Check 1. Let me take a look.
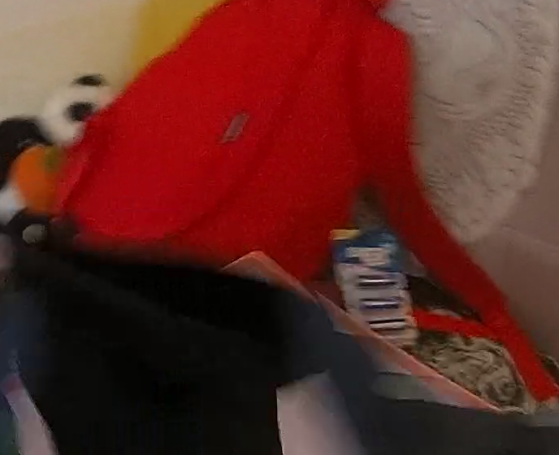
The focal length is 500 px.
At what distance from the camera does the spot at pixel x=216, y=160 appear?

545mm

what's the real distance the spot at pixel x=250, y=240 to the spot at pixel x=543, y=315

366mm

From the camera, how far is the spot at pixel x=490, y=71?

501mm

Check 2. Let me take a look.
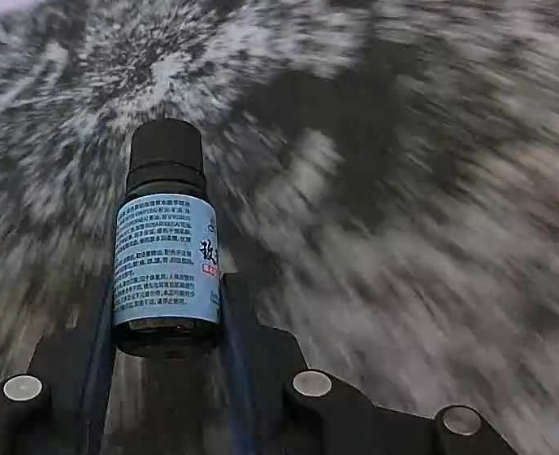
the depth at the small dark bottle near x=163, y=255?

110mm

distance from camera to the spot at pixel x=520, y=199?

161mm

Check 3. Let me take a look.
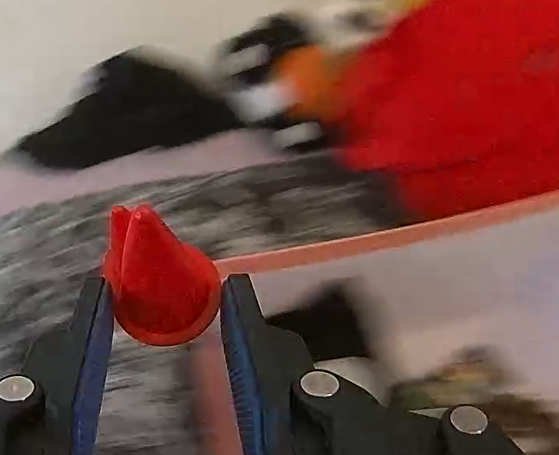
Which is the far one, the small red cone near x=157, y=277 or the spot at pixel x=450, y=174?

the spot at pixel x=450, y=174

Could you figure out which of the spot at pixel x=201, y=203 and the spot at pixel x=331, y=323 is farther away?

the spot at pixel x=201, y=203

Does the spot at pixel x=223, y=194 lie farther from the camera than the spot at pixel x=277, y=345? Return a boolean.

true

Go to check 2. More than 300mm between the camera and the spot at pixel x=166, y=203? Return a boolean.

false

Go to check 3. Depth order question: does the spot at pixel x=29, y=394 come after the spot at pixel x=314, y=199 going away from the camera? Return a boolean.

false

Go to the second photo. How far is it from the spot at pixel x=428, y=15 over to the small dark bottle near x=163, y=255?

167mm

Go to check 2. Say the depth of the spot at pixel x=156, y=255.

110mm

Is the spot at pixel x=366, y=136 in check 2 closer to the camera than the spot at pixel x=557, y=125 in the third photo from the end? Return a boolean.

true

